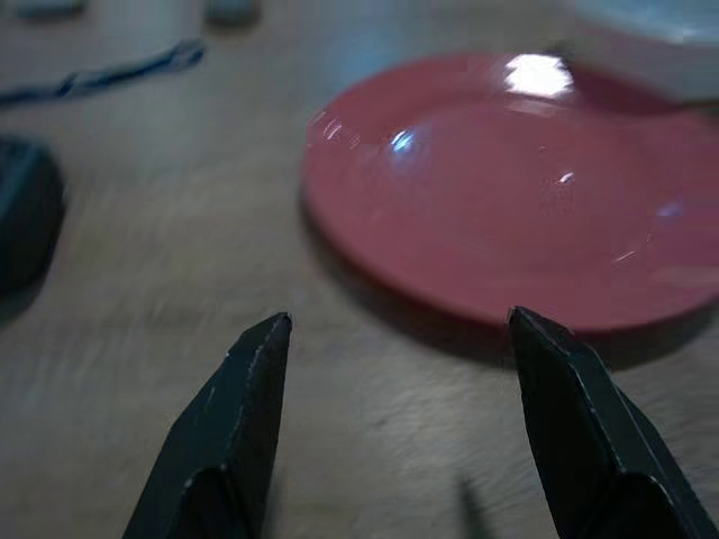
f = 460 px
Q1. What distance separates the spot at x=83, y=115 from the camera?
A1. approx. 11.6 in

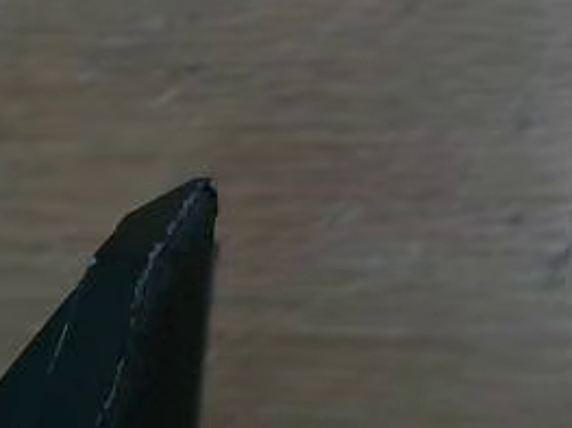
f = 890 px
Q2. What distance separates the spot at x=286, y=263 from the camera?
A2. approx. 4.7 in

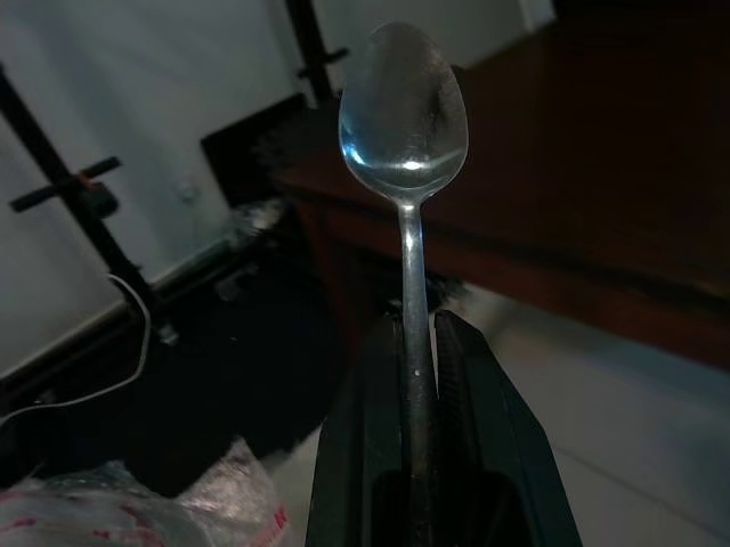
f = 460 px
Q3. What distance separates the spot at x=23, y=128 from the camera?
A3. approx. 39.4 in

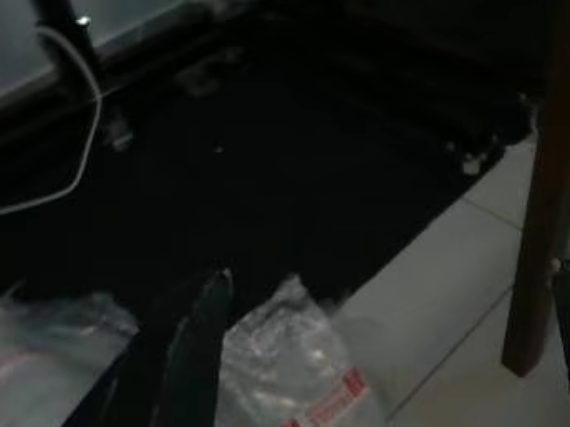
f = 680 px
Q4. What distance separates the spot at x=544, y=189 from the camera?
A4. approx. 28.1 in

